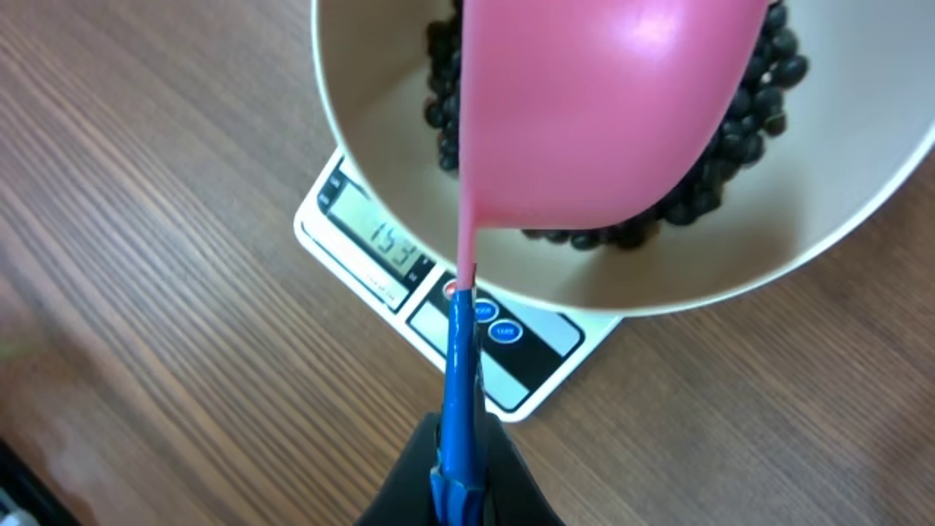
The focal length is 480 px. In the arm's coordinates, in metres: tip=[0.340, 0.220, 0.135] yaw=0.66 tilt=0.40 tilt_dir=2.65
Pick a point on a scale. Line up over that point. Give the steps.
Scale: at (536, 342)
Going straight down, the gripper lands at: (510, 322)
Gap right in the picture ≈ 0.012 m
Gap up in the picture ≈ -0.009 m
Picture right, in the arm's axes = (cos(yaw), sin(yaw)) = (cos(0.66), sin(0.66)) = (0.790, 0.613)
Picture up, in the arm's axes = (-sin(yaw), cos(yaw)) = (-0.613, 0.790)
Move = gap right · picture right + gap up · picture up = 0.012 · (0.790, 0.613) + (-0.009) · (-0.613, 0.790) = (0.015, 0.000) m
Goal = tip + move = (0.340, 0.220) + (0.015, 0.000) = (0.355, 0.220) m
Distance to move = √(0.015² + 0.000²) = 0.015 m
Lined up before the move (within 0.02 m)? 0.015 < 0.02, so yes
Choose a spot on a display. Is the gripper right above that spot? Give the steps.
Display: at (352, 211)
Going straight down, the gripper lands at: (510, 322)
Gap right in the picture ≈ -0.077 m
Gap up in the picture ≈ 0.051 m
Picture right, in the arm's axes = (cos(yaw), sin(yaw)) = (cos(0.66), sin(0.66)) = (0.790, 0.613)
Picture up, in the arm's axes = (-sin(yaw), cos(yaw)) = (-0.613, 0.790)
Move = gap right · picture right + gap up · picture up = -0.077 · (0.790, 0.613) + 0.051 · (-0.613, 0.790) = (-0.092, -0.007) m
Goal = tip + move = (0.340, 0.220) + (-0.092, -0.007) = (0.248, 0.213) m
Distance to move = √((-0.092)² + (-0.007)²) = 0.092 m
Lined up (within 0.02 m)? 0.092 ≥ 0.02, so no
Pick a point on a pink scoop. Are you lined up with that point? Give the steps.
Pink scoop: at (602, 78)
Going straight down, the gripper lands at: (510, 322)
Gap right in the picture ≈ 0.024 m
Gap up in the picture ≈ 0.066 m
Picture right, in the arm's axes = (cos(yaw), sin(yaw)) = (cos(0.66), sin(0.66)) = (0.790, 0.613)
Picture up, in the arm's axes = (-sin(yaw), cos(yaw)) = (-0.613, 0.790)
Move = gap right · picture right + gap up · picture up = 0.024 · (0.790, 0.613) + 0.066 · (-0.613, 0.790) = (-0.021, 0.067) m
Goal = tip + move = (0.340, 0.220) + (-0.021, 0.067) = (0.319, 0.287) m
Distance to move = √((-0.021)² + 0.067²) = 0.070 m
Lined up (within 0.02 m)? 0.070 ≥ 0.02, so no
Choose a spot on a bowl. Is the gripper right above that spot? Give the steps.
Bowl: at (855, 143)
Going straight down, the gripper lands at: (510, 322)
Gap right in the picture ≈ 0.099 m
Gap up in the picture ≈ 0.065 m
Picture right, in the arm's axes = (cos(yaw), sin(yaw)) = (cos(0.66), sin(0.66)) = (0.790, 0.613)
Picture up, in the arm's axes = (-sin(yaw), cos(yaw)) = (-0.613, 0.790)
Move = gap right · picture right + gap up · picture up = 0.099 · (0.790, 0.613) + 0.065 · (-0.613, 0.790) = (0.038, 0.112) m
Goal = tip + move = (0.340, 0.220) + (0.038, 0.112) = (0.378, 0.332) m
Distance to move = √(0.038² + 0.112²) = 0.118 m
Lined up (within 0.02 m)? 0.118 ≥ 0.02, so no
